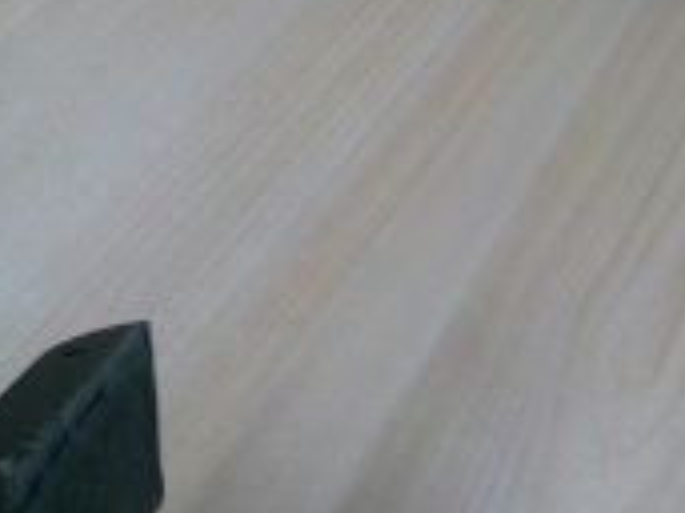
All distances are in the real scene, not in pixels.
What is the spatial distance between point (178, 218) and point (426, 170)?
0.163 ft

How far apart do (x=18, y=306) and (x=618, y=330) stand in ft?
0.353

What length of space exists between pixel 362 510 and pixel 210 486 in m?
0.024

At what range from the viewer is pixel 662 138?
19.5 cm

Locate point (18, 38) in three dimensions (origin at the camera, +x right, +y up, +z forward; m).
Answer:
(-0.057, 0.038, 0.159)

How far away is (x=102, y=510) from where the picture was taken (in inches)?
3.29

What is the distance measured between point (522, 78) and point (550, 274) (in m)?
0.049

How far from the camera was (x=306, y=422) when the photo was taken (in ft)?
0.454

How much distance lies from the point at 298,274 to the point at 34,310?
43 millimetres

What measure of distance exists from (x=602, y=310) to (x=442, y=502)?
53 millimetres

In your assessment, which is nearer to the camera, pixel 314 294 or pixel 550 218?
pixel 314 294

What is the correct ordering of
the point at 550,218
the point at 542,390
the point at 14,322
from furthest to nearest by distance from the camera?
1. the point at 550,218
2. the point at 542,390
3. the point at 14,322

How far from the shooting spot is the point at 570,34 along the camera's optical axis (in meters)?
0.203

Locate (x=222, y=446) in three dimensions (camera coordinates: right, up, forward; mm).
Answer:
(-18, -29, 133)

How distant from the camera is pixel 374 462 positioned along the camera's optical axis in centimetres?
13.8

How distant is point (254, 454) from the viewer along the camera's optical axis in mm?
133

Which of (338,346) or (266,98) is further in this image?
(266,98)

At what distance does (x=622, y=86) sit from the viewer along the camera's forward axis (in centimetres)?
20.0

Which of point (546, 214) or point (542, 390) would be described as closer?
point (542, 390)

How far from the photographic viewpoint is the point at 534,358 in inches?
6.17

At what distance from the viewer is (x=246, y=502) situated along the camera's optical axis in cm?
12.9

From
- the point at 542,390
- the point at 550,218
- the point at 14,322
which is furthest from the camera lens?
the point at 550,218

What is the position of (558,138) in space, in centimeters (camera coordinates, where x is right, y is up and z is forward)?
(4.6, 2.5, 18.6)
